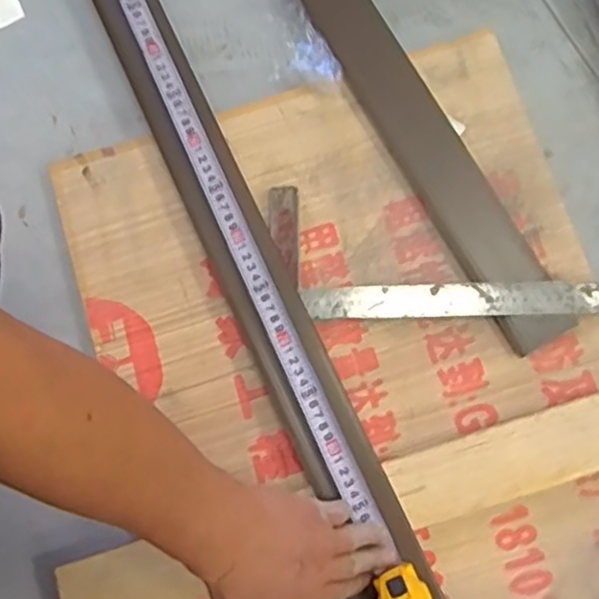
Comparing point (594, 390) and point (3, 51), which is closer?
point (594, 390)

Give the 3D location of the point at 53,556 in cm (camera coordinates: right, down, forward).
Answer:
(-21.6, 22.3, 59.6)

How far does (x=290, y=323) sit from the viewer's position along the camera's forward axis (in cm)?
59.5

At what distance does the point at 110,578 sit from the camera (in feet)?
1.85

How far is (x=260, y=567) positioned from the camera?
0.43 m

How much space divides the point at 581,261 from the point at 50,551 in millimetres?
533

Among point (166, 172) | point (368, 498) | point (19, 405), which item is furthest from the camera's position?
point (166, 172)

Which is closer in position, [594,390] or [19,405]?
[19,405]

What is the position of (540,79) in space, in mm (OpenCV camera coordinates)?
(230, -212, 657)

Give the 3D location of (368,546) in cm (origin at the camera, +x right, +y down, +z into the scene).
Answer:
(5.3, 19.2, 54.3)

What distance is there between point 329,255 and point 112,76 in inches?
10.84

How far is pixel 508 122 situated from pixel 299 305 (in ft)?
0.85

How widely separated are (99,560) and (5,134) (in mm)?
413

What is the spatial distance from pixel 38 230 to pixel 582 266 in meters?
0.50

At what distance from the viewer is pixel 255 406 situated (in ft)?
1.97

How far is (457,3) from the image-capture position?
673 mm

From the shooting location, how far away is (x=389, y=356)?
0.61 meters

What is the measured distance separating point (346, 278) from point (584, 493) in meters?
0.27

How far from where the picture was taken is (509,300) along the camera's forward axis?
1.972 feet

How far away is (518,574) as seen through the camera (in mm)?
582

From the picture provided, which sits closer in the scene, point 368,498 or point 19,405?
point 19,405

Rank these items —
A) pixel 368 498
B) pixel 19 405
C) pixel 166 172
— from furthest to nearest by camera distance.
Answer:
pixel 166 172
pixel 368 498
pixel 19 405

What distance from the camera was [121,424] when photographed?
0.32 metres
